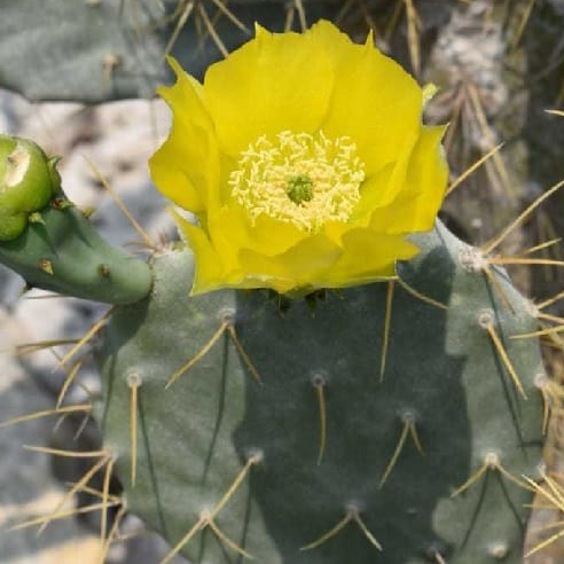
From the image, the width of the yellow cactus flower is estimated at 0.08 meters.
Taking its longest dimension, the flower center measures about 0.04 meters.
